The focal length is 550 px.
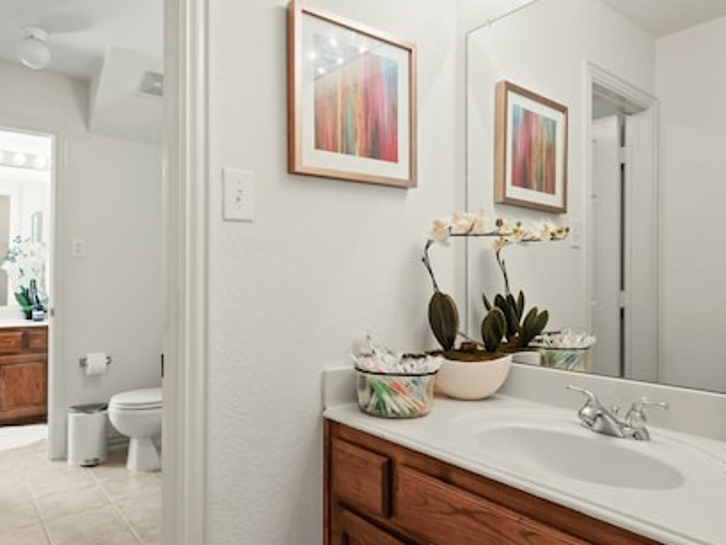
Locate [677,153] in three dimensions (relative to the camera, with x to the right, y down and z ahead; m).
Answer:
(0.72, -0.27, 1.28)

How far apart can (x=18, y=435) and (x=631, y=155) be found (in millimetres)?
4277

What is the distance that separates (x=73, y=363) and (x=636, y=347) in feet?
10.8

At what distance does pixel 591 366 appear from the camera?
144 cm

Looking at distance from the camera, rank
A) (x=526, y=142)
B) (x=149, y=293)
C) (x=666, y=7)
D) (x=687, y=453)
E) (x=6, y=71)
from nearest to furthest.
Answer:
1. (x=687, y=453)
2. (x=666, y=7)
3. (x=526, y=142)
4. (x=6, y=71)
5. (x=149, y=293)

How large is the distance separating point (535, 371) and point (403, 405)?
1.50 ft

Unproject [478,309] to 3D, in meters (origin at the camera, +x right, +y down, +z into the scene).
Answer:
(0.37, 0.12, 1.75)

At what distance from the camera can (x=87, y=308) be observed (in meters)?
3.52

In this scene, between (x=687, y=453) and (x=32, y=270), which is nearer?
(x=687, y=453)

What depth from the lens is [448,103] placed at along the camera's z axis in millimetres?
1760

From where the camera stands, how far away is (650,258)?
135cm

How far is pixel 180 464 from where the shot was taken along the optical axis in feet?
4.05

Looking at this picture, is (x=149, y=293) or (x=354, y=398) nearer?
(x=354, y=398)

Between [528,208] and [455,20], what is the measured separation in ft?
2.21

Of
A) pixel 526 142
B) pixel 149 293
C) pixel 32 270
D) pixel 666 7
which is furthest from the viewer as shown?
pixel 32 270

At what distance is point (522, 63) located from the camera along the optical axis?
1643 mm

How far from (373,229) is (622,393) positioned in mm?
759

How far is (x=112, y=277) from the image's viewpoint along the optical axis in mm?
3640

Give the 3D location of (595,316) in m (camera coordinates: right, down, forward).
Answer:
(0.62, 0.12, 1.46)

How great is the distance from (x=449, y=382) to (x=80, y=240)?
9.47 ft

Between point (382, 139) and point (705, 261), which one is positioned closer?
point (705, 261)

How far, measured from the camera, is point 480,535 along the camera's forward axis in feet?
3.24

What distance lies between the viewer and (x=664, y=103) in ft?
4.27
